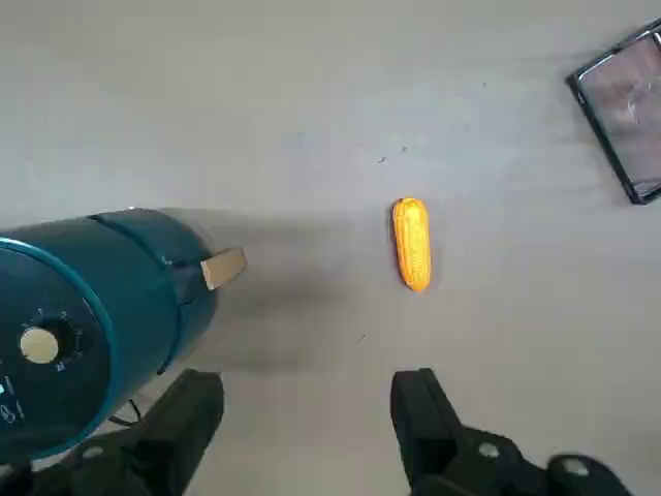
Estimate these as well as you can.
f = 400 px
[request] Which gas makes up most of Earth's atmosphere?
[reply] Nitrogen makes up most of Earth's atmosphere.
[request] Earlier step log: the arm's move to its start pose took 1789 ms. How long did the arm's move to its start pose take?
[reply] The move to the start pose took 1789 ms.
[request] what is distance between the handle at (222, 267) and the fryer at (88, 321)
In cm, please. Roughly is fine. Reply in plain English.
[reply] The handle at (222, 267) and the fryer at (88, 321) sit about 19 cm from each other.
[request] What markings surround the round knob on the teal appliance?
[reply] Small pale dial markings
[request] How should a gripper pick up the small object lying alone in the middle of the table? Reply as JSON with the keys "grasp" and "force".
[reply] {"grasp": "close the fingers across its narrow sides near the middle", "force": "gentle"}
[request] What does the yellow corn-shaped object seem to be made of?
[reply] It seems to be made of plastic, like a toy.
